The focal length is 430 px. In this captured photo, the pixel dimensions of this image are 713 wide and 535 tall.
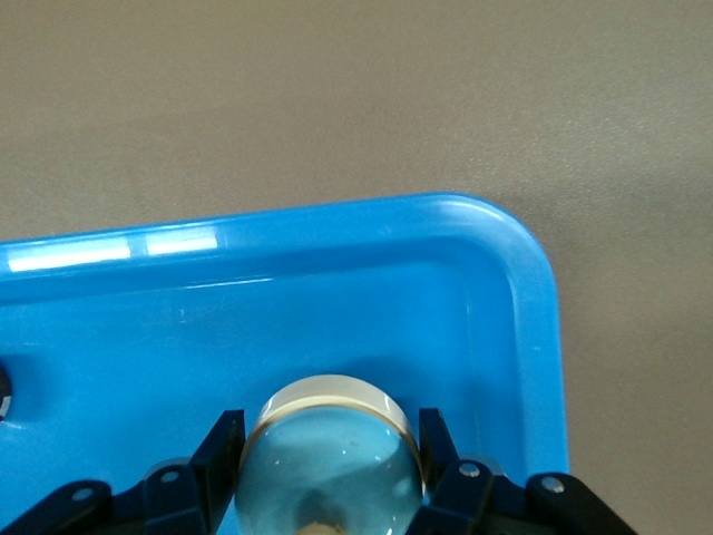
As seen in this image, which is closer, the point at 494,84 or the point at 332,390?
the point at 332,390

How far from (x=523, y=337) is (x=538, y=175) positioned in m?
0.065

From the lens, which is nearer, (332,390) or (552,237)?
(332,390)

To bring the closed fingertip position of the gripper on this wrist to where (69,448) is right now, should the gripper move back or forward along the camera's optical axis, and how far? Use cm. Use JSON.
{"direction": "forward", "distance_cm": 2.0}

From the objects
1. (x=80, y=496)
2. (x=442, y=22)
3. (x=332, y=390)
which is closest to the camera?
(x=80, y=496)

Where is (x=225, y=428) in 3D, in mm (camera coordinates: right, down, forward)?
(-43, 52, 140)

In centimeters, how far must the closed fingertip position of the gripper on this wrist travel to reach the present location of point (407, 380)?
3.4

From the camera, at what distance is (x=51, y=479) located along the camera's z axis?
0.186 metres

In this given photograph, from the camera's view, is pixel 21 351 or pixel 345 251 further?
pixel 21 351

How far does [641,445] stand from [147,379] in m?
0.202

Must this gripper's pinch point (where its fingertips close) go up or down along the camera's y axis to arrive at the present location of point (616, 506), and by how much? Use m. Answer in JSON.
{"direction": "down", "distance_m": 0.036}

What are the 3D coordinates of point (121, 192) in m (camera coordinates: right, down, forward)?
(-0.097, -0.032, 0.176)

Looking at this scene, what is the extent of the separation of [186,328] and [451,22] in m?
0.158

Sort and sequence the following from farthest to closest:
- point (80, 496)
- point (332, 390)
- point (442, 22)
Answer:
point (442, 22) → point (332, 390) → point (80, 496)

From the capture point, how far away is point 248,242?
0.453 feet

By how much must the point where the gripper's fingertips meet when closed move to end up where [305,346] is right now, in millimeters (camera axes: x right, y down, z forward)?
(-10, -29, 9)

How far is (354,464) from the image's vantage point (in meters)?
0.120

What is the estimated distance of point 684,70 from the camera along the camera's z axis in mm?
156

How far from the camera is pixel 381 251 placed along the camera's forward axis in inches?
5.90

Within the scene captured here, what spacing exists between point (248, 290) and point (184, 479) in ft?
0.255

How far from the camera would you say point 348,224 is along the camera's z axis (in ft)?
0.445

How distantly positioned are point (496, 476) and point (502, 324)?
4.9 centimetres

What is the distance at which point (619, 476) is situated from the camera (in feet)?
0.560

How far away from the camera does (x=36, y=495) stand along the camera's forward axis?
187mm

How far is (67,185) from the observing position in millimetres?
177

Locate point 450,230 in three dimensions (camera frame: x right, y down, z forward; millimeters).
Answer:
(29, -12, 136)

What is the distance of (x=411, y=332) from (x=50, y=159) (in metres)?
0.164
